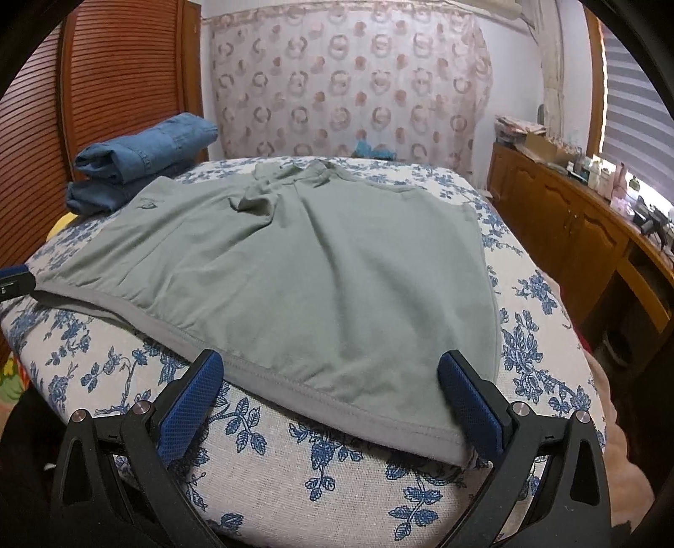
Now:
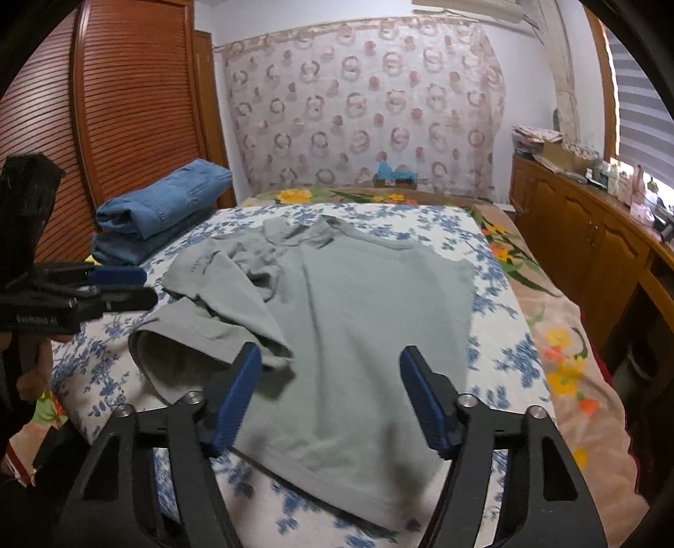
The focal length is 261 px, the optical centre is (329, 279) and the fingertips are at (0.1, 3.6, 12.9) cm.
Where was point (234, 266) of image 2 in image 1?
[223, 199]
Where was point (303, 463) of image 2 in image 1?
[330, 393]
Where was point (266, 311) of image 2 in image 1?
[264, 235]
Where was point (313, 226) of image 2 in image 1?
[308, 168]
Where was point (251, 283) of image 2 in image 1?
[245, 211]
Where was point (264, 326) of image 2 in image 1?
[263, 249]
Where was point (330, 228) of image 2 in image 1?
[326, 169]
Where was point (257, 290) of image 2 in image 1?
[253, 217]
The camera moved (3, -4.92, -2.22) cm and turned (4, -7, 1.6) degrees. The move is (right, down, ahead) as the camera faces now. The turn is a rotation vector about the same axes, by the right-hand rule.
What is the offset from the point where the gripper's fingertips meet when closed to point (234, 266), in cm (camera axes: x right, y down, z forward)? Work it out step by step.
Match in image 1: (223, 199)
Lens distortion: too large to triangulate
Estimated depth ≈ 26.3 cm
Right of the camera ≈ -10.1 cm
Down from the camera ≈ -1.4 cm
Offset = (right, down, depth) - fingertips = (-10.1, -1.4, 26.3) - (0.1, 3.6, 12.9) = (-10.2, -5.0, 13.4) cm
If I closed now, would that point be between the fingertips? no
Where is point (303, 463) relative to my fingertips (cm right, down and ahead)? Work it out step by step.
Match in image 1: (330, 393)
Lens distortion: too large to triangulate
Estimated depth ≈ 12.0 cm
Right of the camera ≈ -1.5 cm
Down from the camera ≈ 10.5 cm
Offset = (right, down, depth) - fingertips = (-1.5, 10.5, 12.0) - (0.1, 3.6, 12.9) = (-1.6, 6.9, -0.9) cm
If I closed now, would that point be between the fingertips? no
